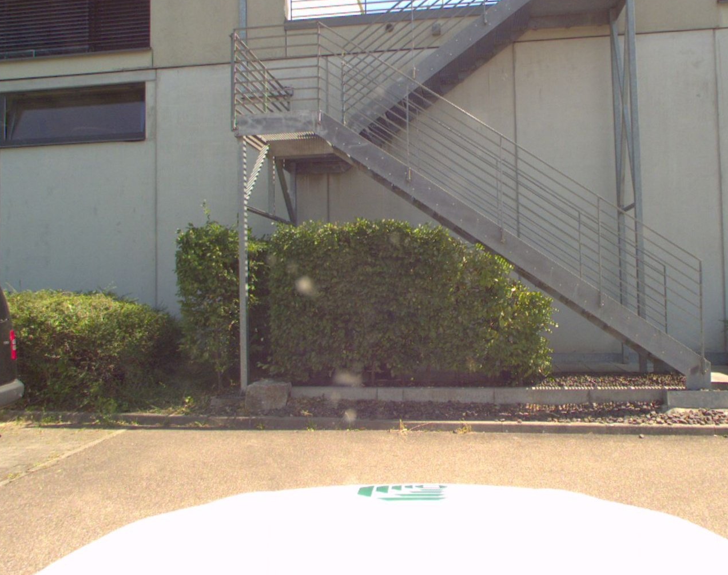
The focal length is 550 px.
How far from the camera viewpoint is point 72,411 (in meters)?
6.65

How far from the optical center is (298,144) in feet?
24.7

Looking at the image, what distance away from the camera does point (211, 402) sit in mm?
6443

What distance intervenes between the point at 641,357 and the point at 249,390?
4845 millimetres

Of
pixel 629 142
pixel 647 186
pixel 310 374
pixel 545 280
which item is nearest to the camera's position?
pixel 545 280

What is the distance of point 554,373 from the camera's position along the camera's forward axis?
701 cm

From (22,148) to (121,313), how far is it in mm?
4633

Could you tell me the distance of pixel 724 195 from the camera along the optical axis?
7644 mm

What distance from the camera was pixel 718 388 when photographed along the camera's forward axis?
556cm

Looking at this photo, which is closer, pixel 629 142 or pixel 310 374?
pixel 310 374

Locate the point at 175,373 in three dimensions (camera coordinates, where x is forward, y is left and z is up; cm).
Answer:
(776, 254, -115)

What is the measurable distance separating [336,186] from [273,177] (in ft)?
4.39

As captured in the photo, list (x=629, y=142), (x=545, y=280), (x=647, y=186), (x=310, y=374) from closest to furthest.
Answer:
(x=545, y=280) < (x=310, y=374) < (x=629, y=142) < (x=647, y=186)

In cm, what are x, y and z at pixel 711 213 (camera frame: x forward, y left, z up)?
(768, -502, 106)

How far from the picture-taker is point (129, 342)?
684cm

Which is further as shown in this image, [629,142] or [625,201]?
[625,201]

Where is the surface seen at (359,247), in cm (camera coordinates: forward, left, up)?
(619, 2, 45)

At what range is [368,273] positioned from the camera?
6.28 m

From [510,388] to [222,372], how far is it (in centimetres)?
343

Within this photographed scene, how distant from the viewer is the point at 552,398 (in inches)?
234

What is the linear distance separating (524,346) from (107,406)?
473 centimetres

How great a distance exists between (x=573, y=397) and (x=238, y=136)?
189 inches

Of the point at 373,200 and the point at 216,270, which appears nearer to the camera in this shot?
the point at 216,270
